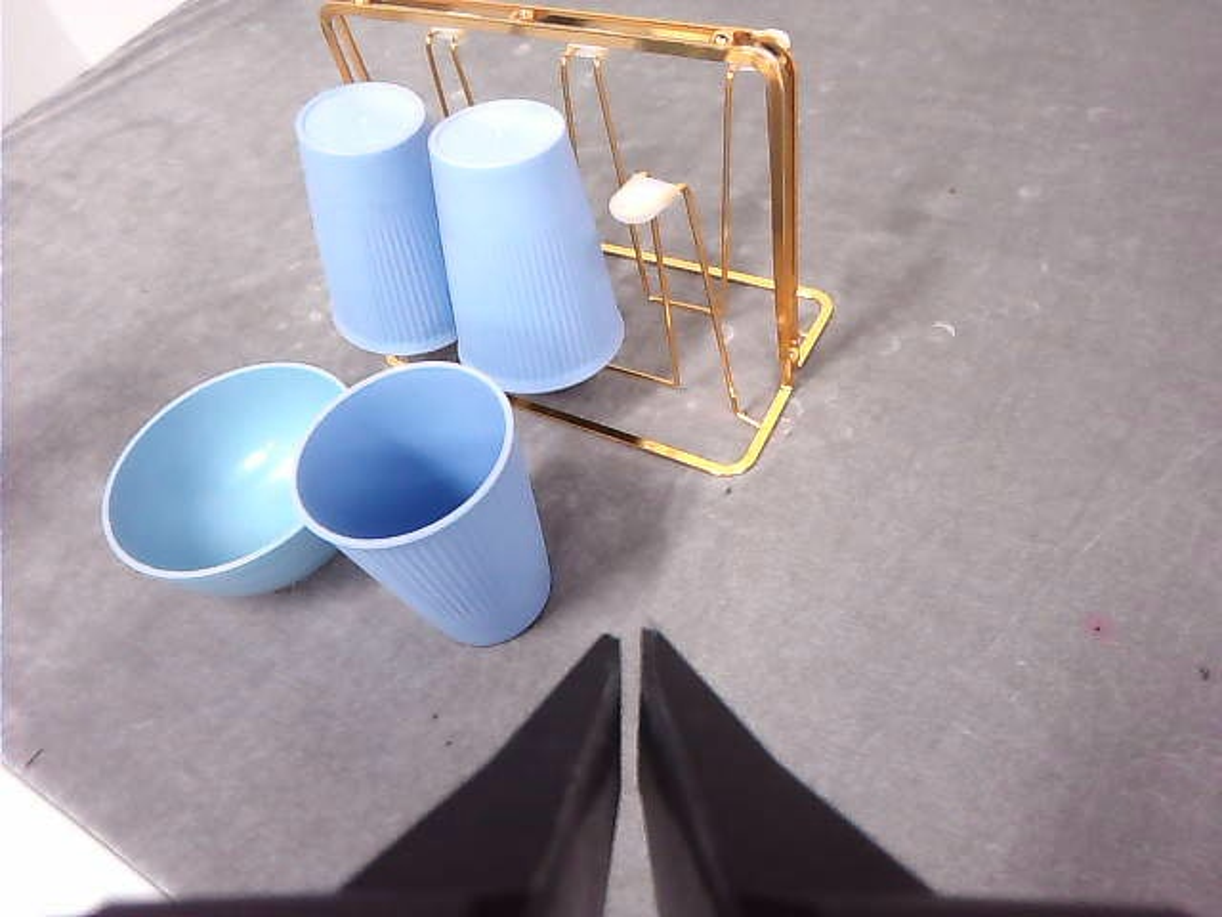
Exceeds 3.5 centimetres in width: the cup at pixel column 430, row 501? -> yes
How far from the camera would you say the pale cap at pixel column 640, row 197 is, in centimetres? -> 31.1 centimetres
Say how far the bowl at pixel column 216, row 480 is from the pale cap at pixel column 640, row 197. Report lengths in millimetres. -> 265 millimetres
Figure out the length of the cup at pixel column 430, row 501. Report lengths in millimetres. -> 113 millimetres
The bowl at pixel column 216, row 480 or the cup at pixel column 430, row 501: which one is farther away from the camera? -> the bowl
